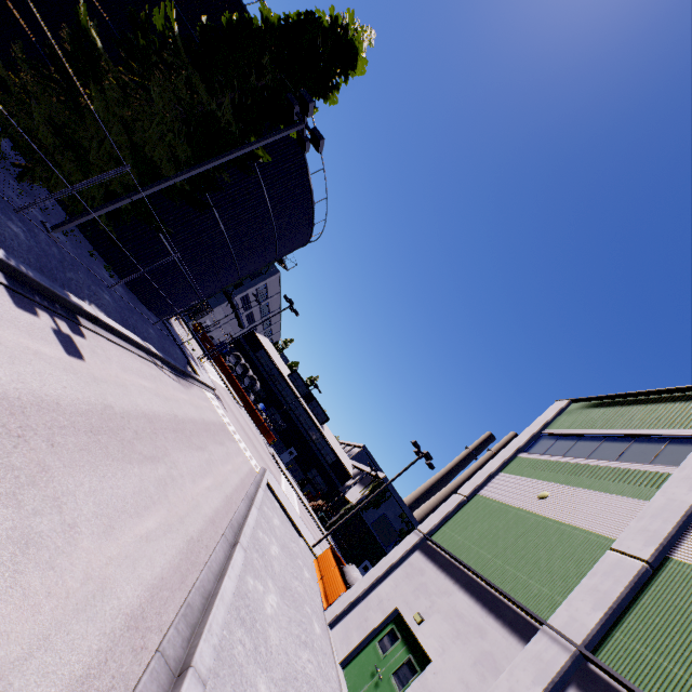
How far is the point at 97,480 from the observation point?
545 centimetres

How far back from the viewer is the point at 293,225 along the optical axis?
76.4 feet

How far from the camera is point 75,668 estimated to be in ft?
10.7

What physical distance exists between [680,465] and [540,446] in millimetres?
6577

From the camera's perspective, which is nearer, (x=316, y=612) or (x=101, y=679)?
(x=101, y=679)

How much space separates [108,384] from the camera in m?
8.30

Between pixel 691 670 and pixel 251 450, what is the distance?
25.0m

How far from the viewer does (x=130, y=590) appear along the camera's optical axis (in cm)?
459

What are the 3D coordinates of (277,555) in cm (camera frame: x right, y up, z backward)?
(-288, -878, -1452)

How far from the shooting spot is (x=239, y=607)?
7.96 meters

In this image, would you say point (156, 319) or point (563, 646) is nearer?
point (563, 646)

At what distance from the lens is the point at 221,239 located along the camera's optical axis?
20391 millimetres

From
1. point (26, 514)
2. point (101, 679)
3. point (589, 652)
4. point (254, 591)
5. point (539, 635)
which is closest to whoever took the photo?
point (101, 679)

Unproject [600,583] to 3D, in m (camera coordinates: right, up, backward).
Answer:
(5.85, -5.46, -7.95)

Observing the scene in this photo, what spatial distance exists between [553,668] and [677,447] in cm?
784

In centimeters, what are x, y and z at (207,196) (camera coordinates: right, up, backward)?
(-737, 795, -1836)

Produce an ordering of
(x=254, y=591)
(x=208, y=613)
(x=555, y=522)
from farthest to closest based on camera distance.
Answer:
(x=555, y=522) → (x=254, y=591) → (x=208, y=613)

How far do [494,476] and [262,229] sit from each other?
18.9m

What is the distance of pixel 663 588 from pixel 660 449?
538 centimetres

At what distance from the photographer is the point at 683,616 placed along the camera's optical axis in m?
6.58

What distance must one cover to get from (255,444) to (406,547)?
21324 millimetres

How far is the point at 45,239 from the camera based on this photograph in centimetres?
1035

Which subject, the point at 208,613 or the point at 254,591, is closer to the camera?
the point at 208,613
